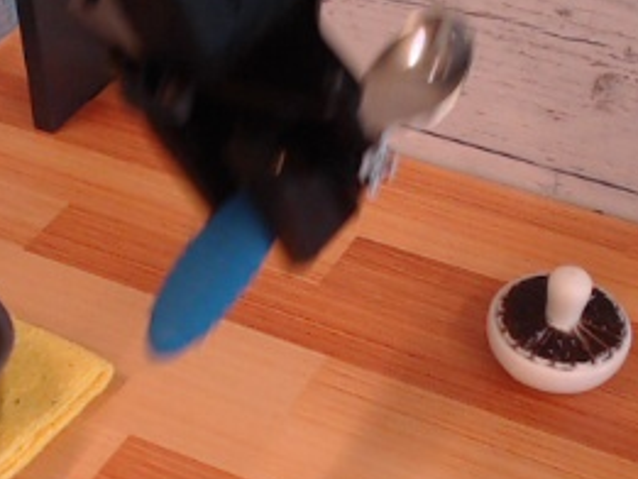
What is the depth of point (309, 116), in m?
0.364
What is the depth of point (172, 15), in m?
0.345
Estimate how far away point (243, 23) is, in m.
0.357
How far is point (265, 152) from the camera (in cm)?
36.2
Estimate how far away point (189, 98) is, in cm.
39.3
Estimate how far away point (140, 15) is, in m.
0.357
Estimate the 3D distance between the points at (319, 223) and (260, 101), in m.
0.047
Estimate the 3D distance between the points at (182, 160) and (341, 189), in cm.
4.5
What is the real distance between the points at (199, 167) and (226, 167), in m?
0.010
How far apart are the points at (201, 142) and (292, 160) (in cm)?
4.5
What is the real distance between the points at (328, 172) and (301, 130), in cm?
3.3
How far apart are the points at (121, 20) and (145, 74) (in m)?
0.015
